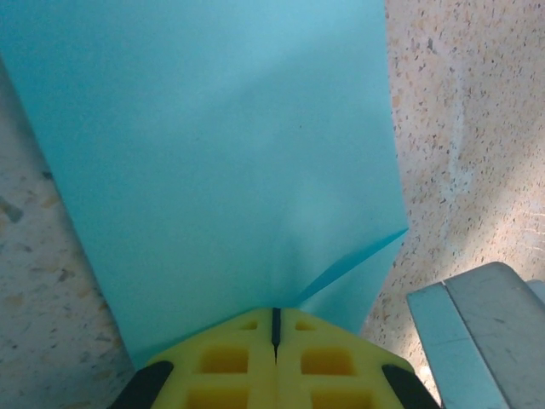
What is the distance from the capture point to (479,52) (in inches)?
5.67

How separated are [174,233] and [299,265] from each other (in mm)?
42

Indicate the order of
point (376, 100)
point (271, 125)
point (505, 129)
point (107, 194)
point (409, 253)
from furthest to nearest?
point (505, 129) > point (409, 253) > point (376, 100) > point (271, 125) > point (107, 194)

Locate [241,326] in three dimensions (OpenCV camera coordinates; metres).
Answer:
(-0.007, 0.029, 0.079)

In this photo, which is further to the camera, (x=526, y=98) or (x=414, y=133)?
(x=526, y=98)

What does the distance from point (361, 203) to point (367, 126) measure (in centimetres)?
2.5

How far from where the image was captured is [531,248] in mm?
278

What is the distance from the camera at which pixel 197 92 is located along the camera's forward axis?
0.069 metres

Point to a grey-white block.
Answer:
(477,341)

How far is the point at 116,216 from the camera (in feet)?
0.207

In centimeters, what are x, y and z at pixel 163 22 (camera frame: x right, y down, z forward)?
(-2.0, -3.4, 6.1)

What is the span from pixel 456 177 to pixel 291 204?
4.07 inches

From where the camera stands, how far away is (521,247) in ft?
0.843

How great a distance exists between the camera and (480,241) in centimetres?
19.4

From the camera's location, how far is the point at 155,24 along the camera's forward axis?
0.060m

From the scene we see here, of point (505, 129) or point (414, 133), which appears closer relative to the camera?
point (414, 133)

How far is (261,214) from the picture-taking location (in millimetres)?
86

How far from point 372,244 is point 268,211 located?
0.172 feet
